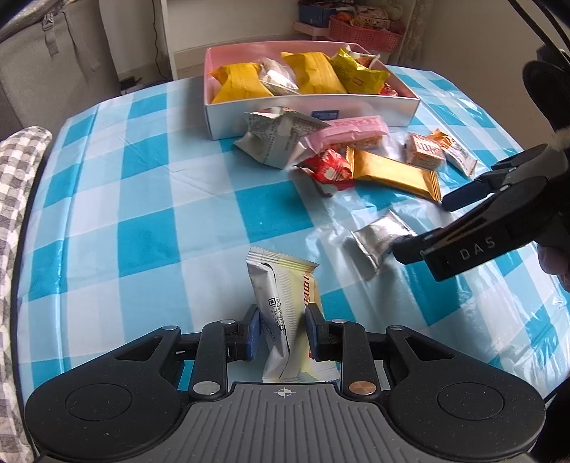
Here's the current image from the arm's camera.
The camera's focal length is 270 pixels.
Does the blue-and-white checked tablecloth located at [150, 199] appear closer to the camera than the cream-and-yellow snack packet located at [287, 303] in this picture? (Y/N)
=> N
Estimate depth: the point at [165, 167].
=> 24.1 centimeters or so.
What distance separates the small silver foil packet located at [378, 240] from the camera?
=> About 20.4 centimeters from the camera.
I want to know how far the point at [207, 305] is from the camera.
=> The point at [207, 305] sits about 18.1 centimeters away.
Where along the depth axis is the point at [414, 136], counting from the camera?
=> 25.8 centimeters.
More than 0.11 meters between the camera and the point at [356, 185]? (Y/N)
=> Y
